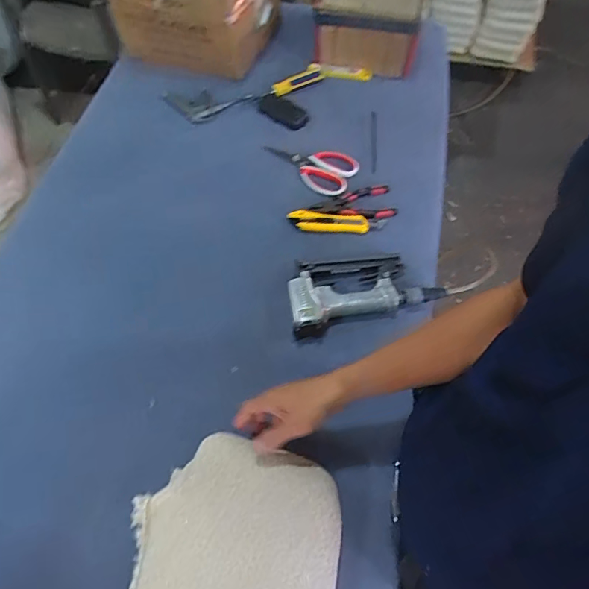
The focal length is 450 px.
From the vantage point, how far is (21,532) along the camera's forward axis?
682mm

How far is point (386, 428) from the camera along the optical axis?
0.651 m

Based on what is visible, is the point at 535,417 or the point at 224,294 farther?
the point at 224,294

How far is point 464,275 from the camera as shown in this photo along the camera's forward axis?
158.9 cm

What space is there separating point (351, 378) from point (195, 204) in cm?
49.4

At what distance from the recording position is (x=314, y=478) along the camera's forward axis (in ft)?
1.838

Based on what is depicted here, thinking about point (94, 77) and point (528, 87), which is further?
point (94, 77)

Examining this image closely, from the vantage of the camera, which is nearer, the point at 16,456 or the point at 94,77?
the point at 16,456

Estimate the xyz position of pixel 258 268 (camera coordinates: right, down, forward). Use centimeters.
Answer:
(-6.2, -4.5, 77.2)

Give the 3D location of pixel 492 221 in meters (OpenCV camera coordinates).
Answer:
(0.751, -0.278, 1.705)

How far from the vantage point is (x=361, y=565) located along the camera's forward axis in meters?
0.565

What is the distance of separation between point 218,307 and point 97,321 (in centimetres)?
21.3

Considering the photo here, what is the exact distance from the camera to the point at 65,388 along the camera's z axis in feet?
2.544

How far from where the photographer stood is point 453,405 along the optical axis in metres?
0.432

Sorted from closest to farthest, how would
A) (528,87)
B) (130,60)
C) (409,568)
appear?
(409,568) → (130,60) → (528,87)

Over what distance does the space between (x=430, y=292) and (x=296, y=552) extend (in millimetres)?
427

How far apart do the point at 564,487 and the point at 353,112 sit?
0.827 meters

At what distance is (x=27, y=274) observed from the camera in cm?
77.7

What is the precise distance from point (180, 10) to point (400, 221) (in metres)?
0.584

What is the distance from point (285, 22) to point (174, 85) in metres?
0.286

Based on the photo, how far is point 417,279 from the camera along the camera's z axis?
754 mm

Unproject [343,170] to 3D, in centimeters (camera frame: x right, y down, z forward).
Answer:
(9.2, -23.3, 84.6)

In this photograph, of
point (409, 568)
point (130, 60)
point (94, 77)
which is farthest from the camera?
point (94, 77)
